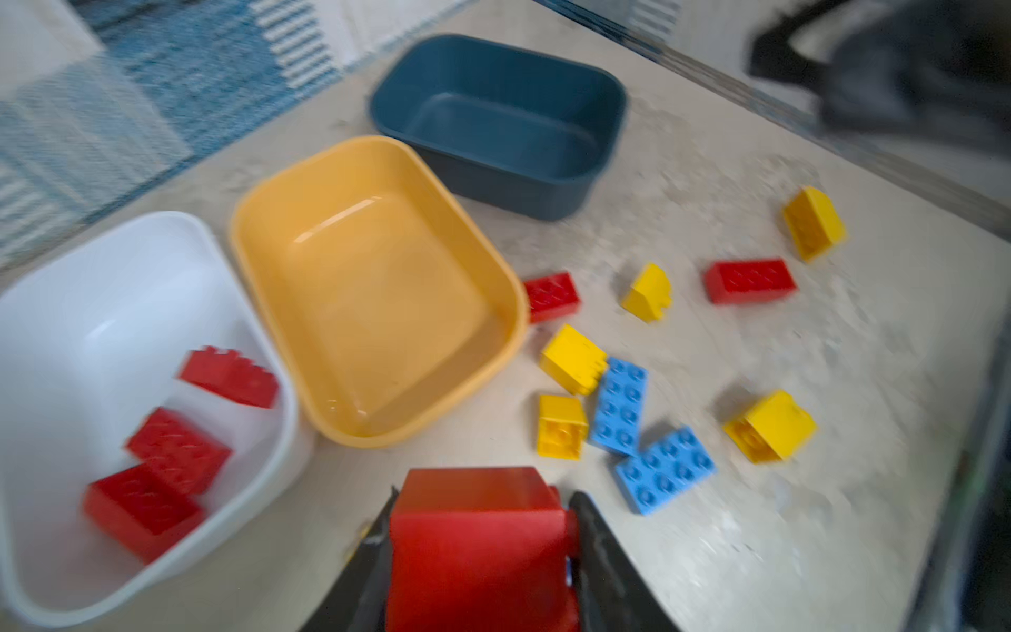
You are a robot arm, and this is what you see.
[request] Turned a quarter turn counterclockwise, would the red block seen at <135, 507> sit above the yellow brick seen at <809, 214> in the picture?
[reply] No
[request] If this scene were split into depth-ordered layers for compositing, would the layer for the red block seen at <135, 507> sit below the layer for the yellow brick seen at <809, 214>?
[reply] No
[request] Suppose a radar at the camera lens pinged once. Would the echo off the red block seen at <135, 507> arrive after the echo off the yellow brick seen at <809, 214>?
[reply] No
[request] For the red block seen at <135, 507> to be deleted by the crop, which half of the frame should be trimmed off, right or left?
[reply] Left
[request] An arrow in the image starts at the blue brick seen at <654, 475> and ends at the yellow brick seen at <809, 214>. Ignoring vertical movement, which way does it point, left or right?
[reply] Right
